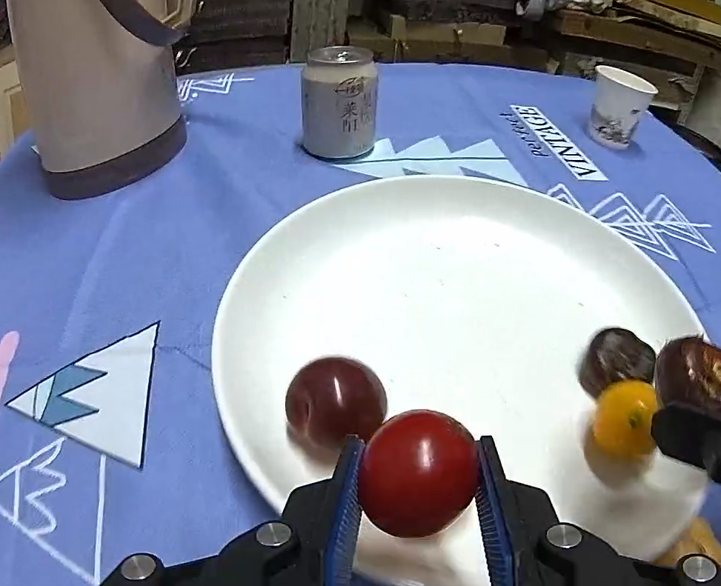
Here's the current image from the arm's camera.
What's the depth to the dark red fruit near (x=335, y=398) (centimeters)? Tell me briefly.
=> The camera is 16.8 cm from the dark red fruit near (x=335, y=398).
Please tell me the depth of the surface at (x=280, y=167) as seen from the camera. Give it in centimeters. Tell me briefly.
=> 37.7 cm from the camera.
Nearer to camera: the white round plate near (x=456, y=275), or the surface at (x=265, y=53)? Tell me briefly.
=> The white round plate near (x=456, y=275) is closest.
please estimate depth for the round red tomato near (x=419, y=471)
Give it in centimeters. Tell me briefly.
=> About 9.6 cm from the camera.
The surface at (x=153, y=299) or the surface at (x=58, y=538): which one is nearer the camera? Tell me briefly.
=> The surface at (x=58, y=538), it seems.
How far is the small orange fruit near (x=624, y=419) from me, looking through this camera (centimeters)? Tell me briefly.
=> 16.4 cm.
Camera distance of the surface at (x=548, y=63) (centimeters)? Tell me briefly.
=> It's 125.6 cm away.
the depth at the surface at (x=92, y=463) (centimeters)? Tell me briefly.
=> Close to 18.8 cm.
